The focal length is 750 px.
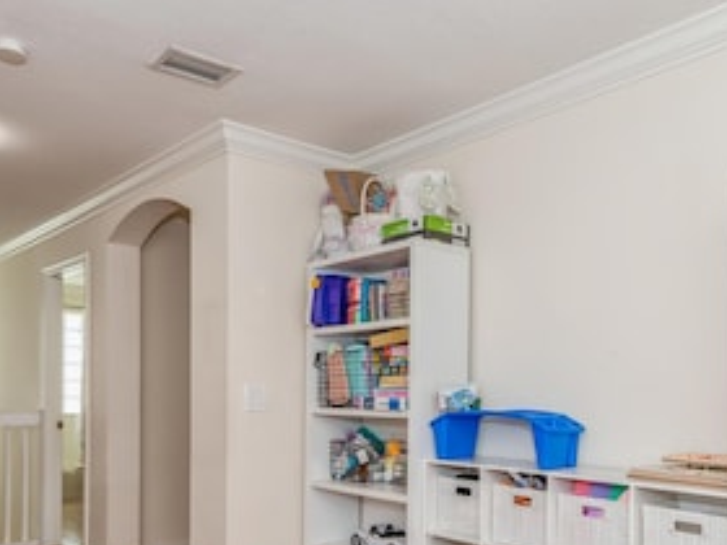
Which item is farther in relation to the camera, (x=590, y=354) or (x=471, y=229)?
(x=471, y=229)

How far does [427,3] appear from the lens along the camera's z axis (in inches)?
99.4

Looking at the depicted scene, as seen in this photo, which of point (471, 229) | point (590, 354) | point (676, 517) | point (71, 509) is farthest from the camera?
point (71, 509)

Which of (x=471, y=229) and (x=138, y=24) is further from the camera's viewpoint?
(x=471, y=229)

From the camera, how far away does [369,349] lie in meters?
3.39

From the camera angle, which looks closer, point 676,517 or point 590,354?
point 676,517

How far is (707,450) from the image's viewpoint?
245 centimetres

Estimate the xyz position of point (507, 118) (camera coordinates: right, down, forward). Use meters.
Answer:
(0.59, -0.61, 3.26)

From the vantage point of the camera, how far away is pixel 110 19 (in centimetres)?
256

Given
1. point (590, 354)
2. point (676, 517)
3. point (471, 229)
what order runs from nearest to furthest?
point (676, 517)
point (590, 354)
point (471, 229)

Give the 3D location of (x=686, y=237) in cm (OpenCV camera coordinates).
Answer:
(109, -10, 262)

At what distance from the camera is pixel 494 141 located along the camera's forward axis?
11.0 ft

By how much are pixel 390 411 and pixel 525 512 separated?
0.75 meters

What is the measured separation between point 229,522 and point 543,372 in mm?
1580

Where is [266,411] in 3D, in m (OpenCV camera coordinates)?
(-0.48, 0.68, 3.54)

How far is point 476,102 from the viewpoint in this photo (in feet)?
10.8

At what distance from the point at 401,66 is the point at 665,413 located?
1.59 meters

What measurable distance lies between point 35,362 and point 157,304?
1.48 metres

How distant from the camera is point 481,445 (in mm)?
3189

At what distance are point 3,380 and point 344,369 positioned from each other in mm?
4169

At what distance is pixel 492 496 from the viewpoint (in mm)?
2768

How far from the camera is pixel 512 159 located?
3.25 m

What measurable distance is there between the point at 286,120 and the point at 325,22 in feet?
2.91
